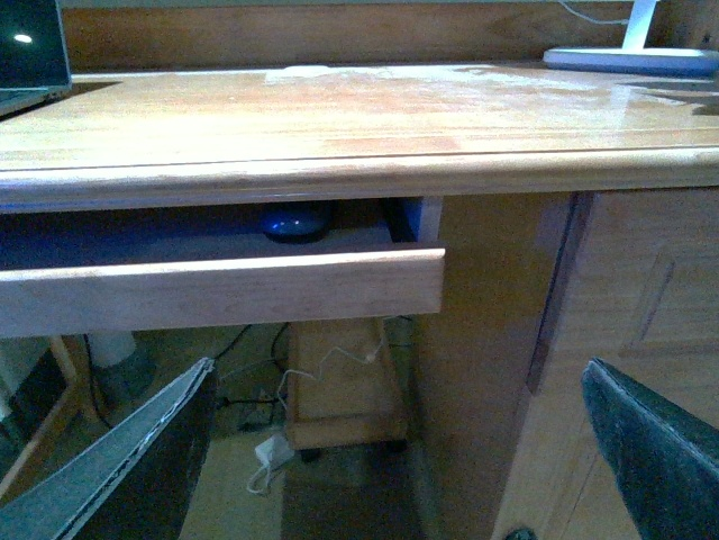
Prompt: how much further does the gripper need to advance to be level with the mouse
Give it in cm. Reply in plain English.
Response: 19.7 cm forward.

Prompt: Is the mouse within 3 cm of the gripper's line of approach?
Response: No

